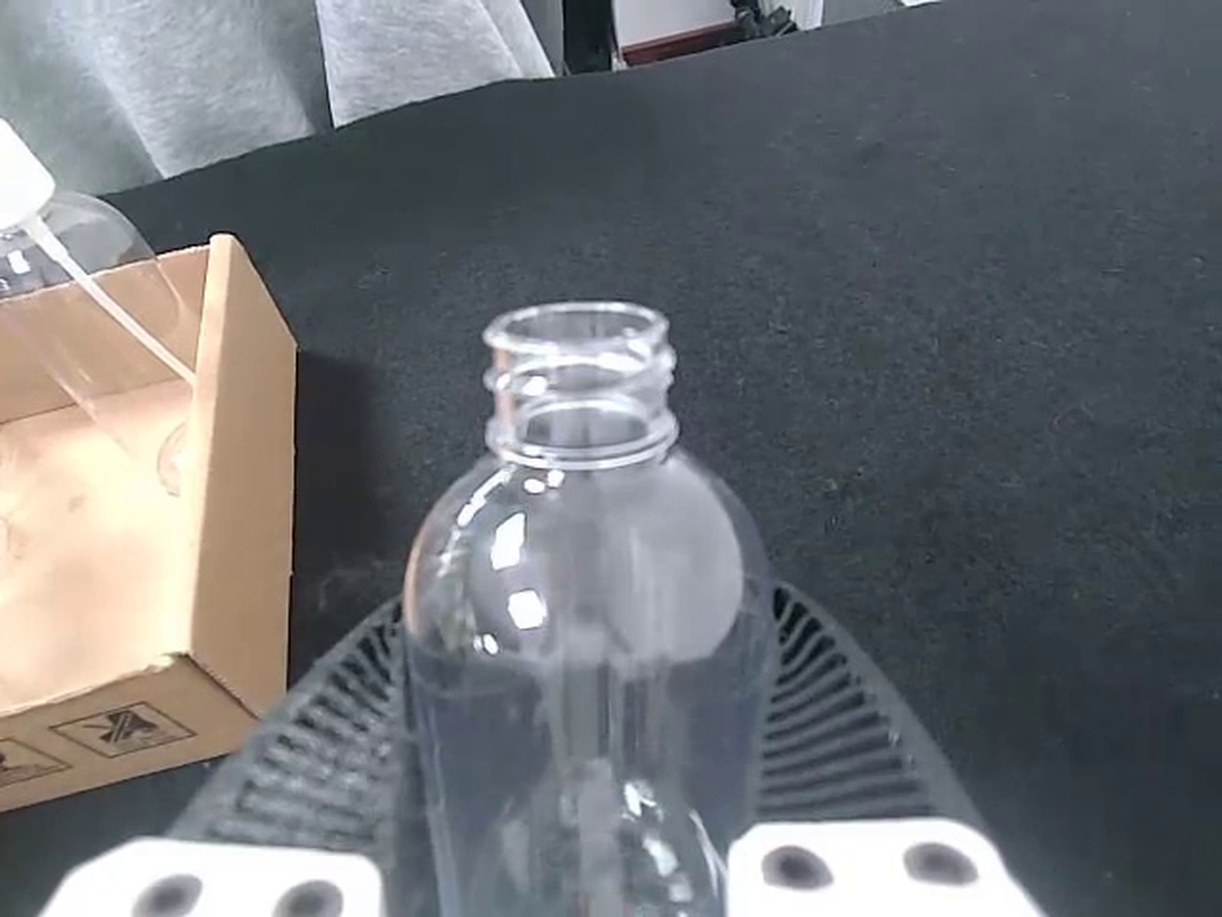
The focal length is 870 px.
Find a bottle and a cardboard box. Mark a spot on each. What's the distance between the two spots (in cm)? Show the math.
Bottle: pixel (111, 333), depth: about 23.4 cm
Cardboard box: pixel (142, 593), depth: about 25.3 cm
Gap in the image plane: about 7.3 cm
Depth gap = 25.3 - 23.4 = 1.9 cm
Distance = sqrt(gap in the image plane^2 + depth gap^2) = sqrt(7.3^2 + 1.9^2) = 7.5 cm
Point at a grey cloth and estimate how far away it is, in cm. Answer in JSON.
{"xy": [128, 94], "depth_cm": 42.7}
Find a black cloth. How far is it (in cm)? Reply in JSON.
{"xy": [923, 234], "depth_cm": 27.8}
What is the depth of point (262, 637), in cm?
22.5
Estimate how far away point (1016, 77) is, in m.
0.31
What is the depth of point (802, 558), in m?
0.22
